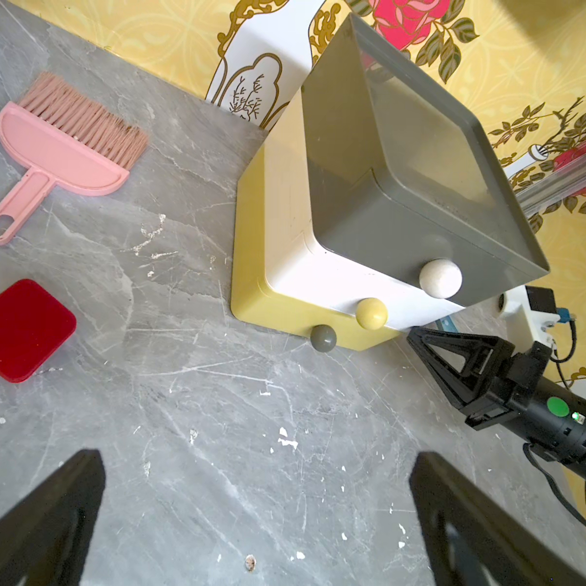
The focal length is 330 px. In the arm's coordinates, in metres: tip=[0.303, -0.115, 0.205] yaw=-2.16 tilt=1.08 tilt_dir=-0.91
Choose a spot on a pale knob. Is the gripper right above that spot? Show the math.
Pale knob: pixel (439, 277)
Where the gripper would land: (118, 479)
Error right in the image ≈ 0.174 m
Error up in the image ≈ 0.123 m
Image right, in the arm's axes = (cos(yaw), sin(yaw)) = (cos(-2.16), sin(-2.16)) = (-0.556, -0.831)
Image up, in the arm's axes = (-sin(yaw), cos(yaw)) = (0.831, -0.556)
Move = error right * image right + error up * image up = 0.174 * (-0.556, -0.831) + 0.123 * (0.831, -0.556) = (0.005, -0.213) m
Goal = tip + move = (0.303, -0.115) + (0.005, -0.213) = (0.308, -0.328) m
Length of the move = sqrt(0.005^2 + (-0.213)^2) = 0.213 m
Lined up (within 0.02 m)? 0.213 >= 0.02, so no
